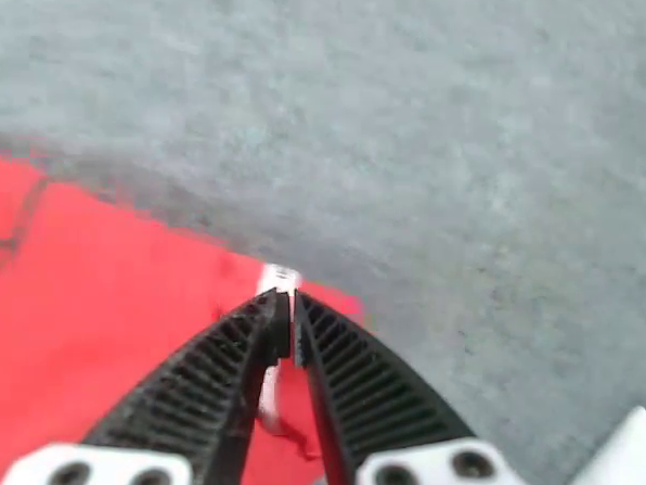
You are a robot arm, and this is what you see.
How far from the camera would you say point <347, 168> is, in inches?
7.2in
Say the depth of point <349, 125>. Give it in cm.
18.3cm
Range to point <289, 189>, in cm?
18.2cm
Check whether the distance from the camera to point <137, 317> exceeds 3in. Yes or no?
yes
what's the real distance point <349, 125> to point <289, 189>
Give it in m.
0.033m
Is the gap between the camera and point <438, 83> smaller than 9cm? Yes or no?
no
